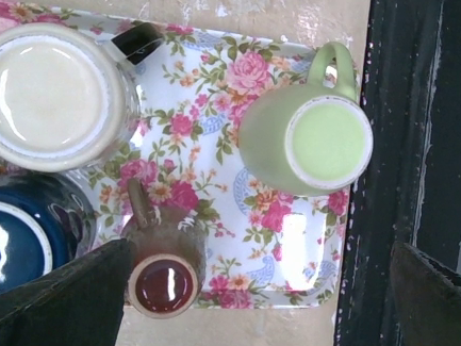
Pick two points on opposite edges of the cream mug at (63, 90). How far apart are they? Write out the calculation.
Real size ≈ 8.0 cm
Edges: (63, 26), (63, 170)
Apparent size = 170 - 26 = 144 px
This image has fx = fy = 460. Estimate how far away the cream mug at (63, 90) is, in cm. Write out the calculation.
Depth = focal length × real size / apparent size = 460 × 8.0 / 144 = 25.6 cm
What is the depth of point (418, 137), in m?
0.40
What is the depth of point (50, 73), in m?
0.25
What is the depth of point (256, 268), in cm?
37.9
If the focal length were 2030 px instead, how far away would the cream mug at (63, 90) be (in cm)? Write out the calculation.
Depth = focal length × real size / apparent size = 2030 × 8.0 / 144 = 112.8 cm
